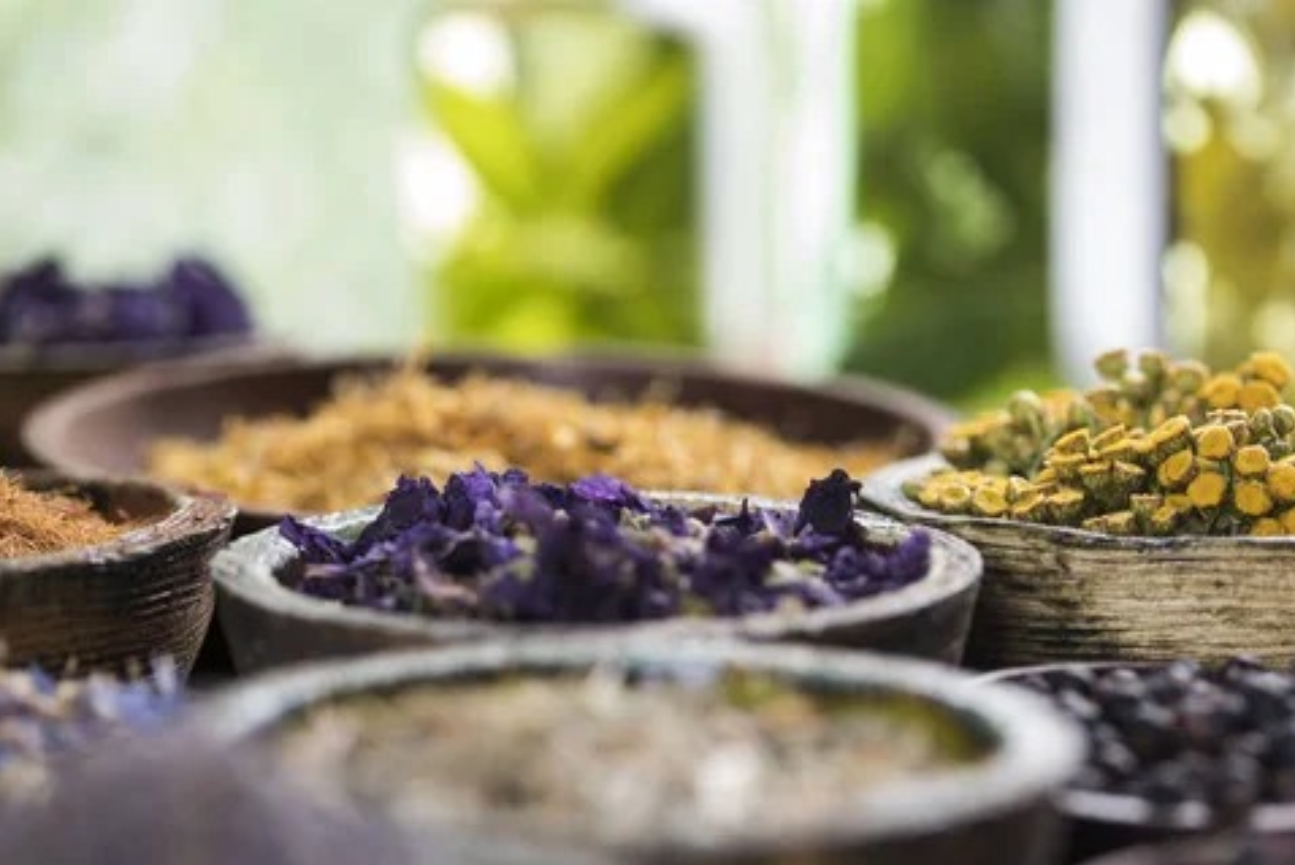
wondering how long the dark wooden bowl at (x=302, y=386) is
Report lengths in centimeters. Approx. 18.0 centimetres
